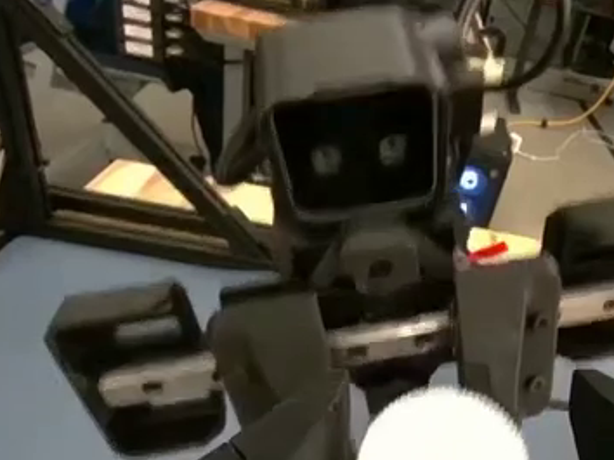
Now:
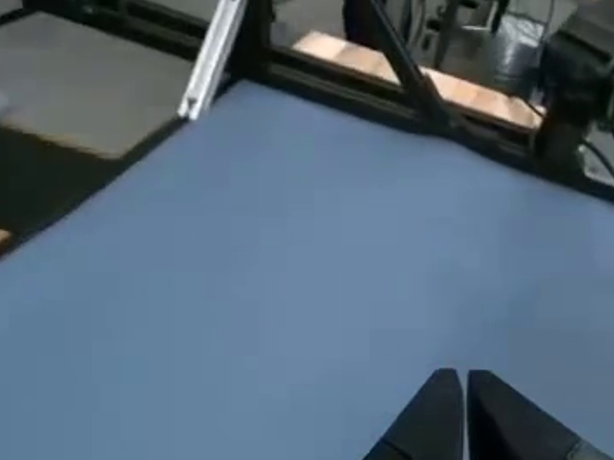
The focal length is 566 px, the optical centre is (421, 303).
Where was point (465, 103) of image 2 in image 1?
hidden
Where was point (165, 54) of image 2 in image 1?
out of view
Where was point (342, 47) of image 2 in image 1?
[150, 175]
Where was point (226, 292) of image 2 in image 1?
out of view
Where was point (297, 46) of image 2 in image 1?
[93, 182]
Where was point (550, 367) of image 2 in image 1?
out of view
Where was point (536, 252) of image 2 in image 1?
hidden
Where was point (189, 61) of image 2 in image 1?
out of view
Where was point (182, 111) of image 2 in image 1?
out of view
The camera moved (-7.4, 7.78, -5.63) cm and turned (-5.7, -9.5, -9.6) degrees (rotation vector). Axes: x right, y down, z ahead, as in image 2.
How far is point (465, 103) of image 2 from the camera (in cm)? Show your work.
Same point in image 1: hidden, so can't triangulate
Depth by eye ≈ 69.4 cm
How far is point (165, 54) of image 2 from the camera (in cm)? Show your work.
Same point in image 1: out of view, so can't triangulate
Depth by eye ≈ 65.5 cm
